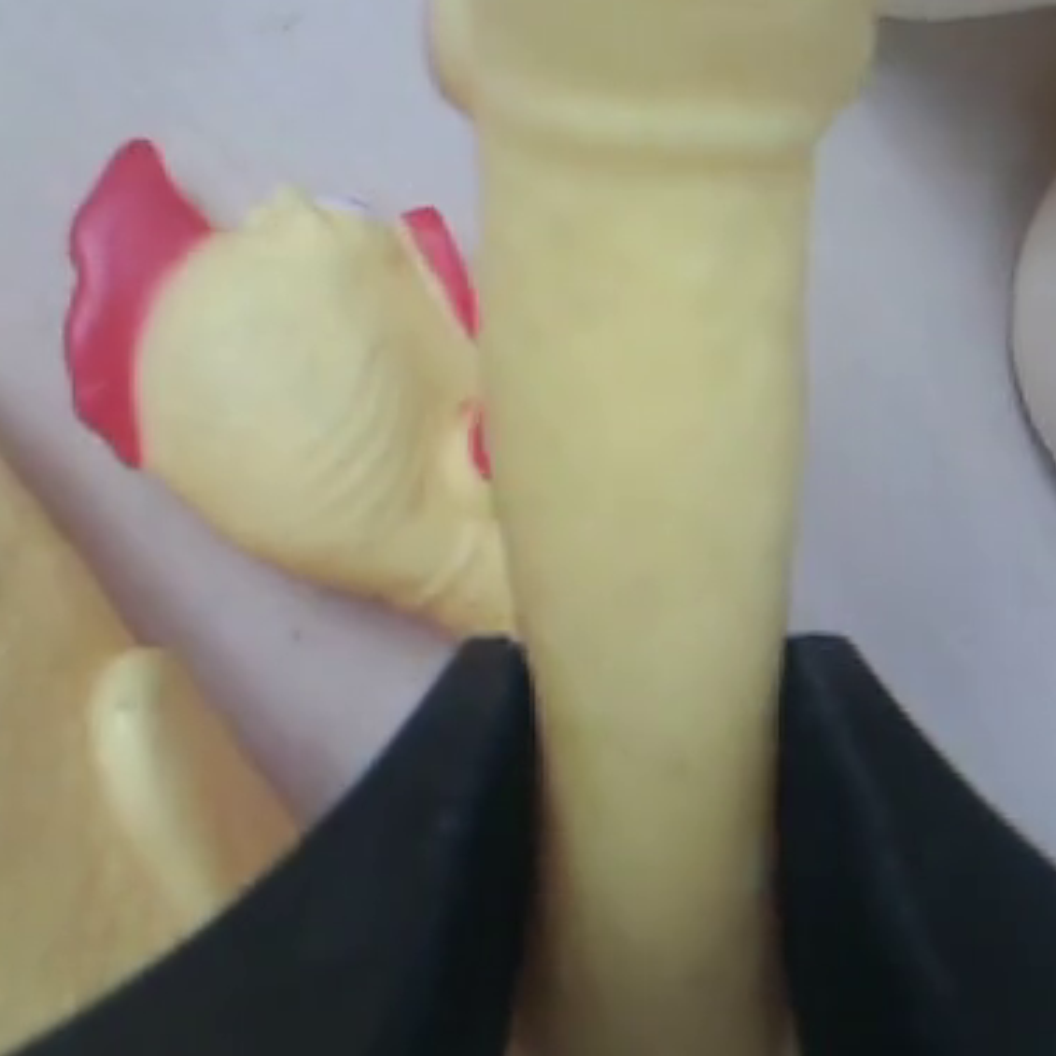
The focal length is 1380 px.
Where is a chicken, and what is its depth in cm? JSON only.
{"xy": [281, 359], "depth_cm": 18.6}
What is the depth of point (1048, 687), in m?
0.297
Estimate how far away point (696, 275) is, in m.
0.083
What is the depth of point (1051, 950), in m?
0.071
